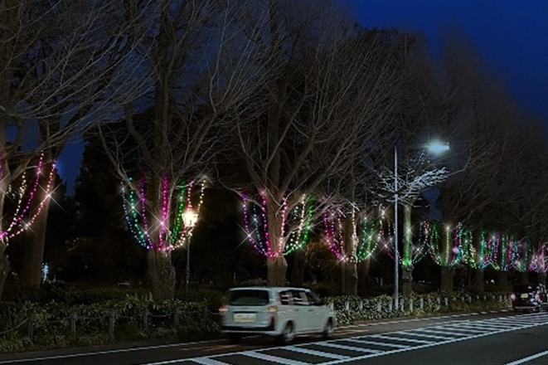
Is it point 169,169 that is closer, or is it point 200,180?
point 169,169

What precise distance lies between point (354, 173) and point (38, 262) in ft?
47.1

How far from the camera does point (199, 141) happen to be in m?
23.9

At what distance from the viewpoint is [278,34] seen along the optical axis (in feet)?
86.1

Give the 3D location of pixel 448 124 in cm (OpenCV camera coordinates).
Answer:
(916, -308, 3750)

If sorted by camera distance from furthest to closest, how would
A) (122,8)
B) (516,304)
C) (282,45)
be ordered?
1. (516,304)
2. (282,45)
3. (122,8)

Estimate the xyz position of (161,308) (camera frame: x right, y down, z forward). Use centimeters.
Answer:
(-338, 377, 2139)

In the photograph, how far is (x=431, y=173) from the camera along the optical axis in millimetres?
35438

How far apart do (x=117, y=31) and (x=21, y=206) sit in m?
22.9

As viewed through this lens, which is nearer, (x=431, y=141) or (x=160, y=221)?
(x=160, y=221)

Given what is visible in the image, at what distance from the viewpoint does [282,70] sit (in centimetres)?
2762

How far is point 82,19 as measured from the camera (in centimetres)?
1592

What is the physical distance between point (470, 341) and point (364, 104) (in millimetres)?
10481

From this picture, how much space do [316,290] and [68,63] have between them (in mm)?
28515

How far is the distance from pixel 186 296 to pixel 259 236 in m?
10.7

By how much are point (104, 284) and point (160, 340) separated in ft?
70.8

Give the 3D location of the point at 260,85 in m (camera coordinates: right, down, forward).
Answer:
(-0.48, -3.49, 25.53)

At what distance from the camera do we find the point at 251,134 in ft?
96.4

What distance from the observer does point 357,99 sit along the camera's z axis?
1067 inches

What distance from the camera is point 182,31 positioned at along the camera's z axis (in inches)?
920

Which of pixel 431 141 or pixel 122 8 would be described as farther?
pixel 431 141

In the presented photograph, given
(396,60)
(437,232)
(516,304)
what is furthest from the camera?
(437,232)

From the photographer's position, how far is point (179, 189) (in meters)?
30.0
